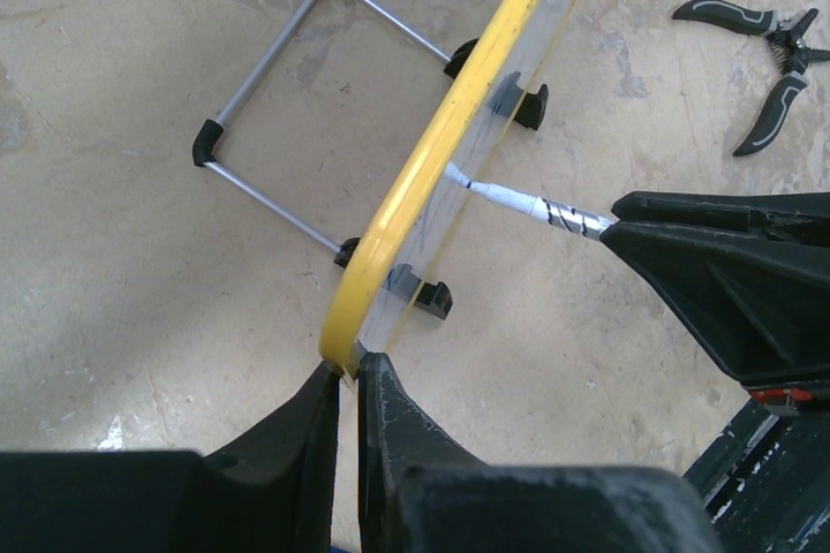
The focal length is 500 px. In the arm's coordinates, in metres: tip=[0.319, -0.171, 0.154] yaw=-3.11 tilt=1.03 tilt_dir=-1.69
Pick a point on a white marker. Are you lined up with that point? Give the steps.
White marker: pixel (561, 216)
Spot straight below the gripper: (307, 363)
Offset right in the image ≈ 0.089 m
Offset up in the image ≈ 0.059 m
Image right, in the arm's axes = (cos(yaw), sin(yaw)) = (cos(-3.11), sin(-3.11)) = (-1.000, -0.032)
Image up, in the arm's axes = (-sin(yaw), cos(yaw)) = (0.032, -1.000)
Move = offset right × image right + offset up × image up = 0.089 × (-1.000, -0.032) + 0.059 × (0.032, -1.000) = (-0.087, -0.062) m
New position = tip + move = (0.319, -0.171) + (-0.087, -0.062) = (0.232, -0.233) m
Distance to move = √((-0.087)² + (-0.062)²) = 0.107 m
Lined up (within 0.02 m)? 0.107 ≥ 0.02, so no
